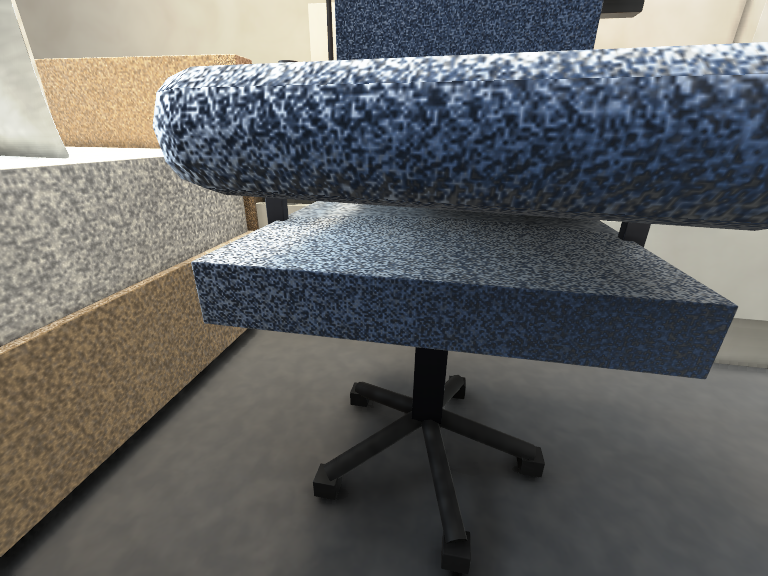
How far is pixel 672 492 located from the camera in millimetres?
722

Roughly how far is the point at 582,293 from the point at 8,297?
78.9 centimetres

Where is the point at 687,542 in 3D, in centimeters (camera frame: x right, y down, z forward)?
(53.4, 44.8, 63.4)

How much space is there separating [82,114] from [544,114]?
4.886 feet

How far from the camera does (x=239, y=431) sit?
2.805 ft

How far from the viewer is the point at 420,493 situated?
2.341ft

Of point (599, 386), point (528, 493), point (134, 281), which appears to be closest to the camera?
point (528, 493)

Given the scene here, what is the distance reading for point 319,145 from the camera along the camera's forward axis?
0.234m

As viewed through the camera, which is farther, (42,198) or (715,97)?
(42,198)

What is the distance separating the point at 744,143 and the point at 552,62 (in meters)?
0.100

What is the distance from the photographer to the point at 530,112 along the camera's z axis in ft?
0.640

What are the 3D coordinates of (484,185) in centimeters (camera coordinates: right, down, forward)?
(6.2, -6.3, 22.1)

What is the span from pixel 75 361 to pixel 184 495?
1.062 feet

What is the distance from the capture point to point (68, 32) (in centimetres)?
244.0

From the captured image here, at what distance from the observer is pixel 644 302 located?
330mm

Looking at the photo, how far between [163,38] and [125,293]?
2.468 m

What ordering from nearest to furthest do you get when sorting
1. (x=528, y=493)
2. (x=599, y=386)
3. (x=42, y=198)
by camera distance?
1. (x=42, y=198)
2. (x=528, y=493)
3. (x=599, y=386)

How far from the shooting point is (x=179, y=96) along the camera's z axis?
0.256m

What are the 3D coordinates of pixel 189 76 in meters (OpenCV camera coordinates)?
(-0.141, -0.153, 0.261)

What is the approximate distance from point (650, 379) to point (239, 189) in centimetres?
123.2

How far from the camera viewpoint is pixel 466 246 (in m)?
0.472

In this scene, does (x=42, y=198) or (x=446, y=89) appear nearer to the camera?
(x=446, y=89)

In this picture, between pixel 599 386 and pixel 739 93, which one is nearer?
pixel 739 93
